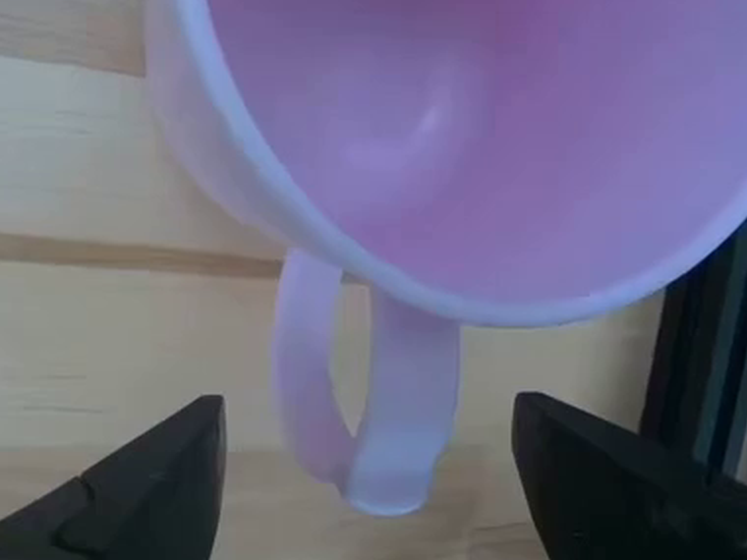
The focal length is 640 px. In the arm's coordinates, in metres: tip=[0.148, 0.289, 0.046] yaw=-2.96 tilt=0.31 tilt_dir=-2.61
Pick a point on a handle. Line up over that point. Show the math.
Handle: at (378, 462)
Where the gripper would land: (370, 414)
Error right in the image ≈ -0.004 m
Error up in the image ≈ -0.001 m
Image right, in the arm's axes = (cos(yaw), sin(yaw)) = (cos(-2.96), sin(-2.96)) = (-0.984, -0.181)
Image up, in the arm's axes = (-sin(yaw), cos(yaw)) = (0.181, -0.984)
Move = error right × image right + error up × image up = -0.004 × (-0.984, -0.181) + (-0.001) × (0.181, -0.984) = (0.004, 0.002) m
Target = tip + move = (0.148, 0.289) + (0.004, 0.002) = (0.152, 0.291) m
Length of the move = √(0.004² + 0.002²) = 0.004 m
Lined up already (within 0.02 m)? 0.004 < 0.02, so yes
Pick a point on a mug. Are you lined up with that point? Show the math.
Mug: at (500, 122)
Where the gripper would land: (370, 414)
Error right in the image ≈ 0.049 m
Error up in the image ≈ 0.049 m
Image right, in the arm's axes = (cos(yaw), sin(yaw)) = (cos(-2.96), sin(-2.96)) = (-0.984, -0.181)
Image up, in the arm's axes = (-sin(yaw), cos(yaw)) = (0.181, -0.984)
Move = error right × image right + error up × image up = 0.049 × (-0.984, -0.181) + 0.049 × (0.181, -0.984) = (-0.039, -0.057) m
Target = tip + move = (0.148, 0.289) + (-0.039, -0.057) = (0.109, 0.232) m
Length of the move = √((-0.039)² + (-0.057)²) = 0.069 m
Lined up (within 0.02 m)? 0.069 ≥ 0.02, so no
